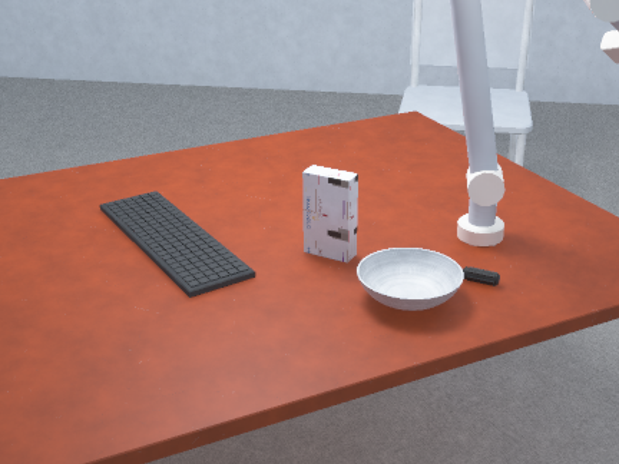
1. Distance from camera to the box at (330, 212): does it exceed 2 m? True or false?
false
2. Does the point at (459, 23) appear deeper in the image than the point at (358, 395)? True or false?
true
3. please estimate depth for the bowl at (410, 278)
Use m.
1.41 m
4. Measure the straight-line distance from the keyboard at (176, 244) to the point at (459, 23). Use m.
0.64 m
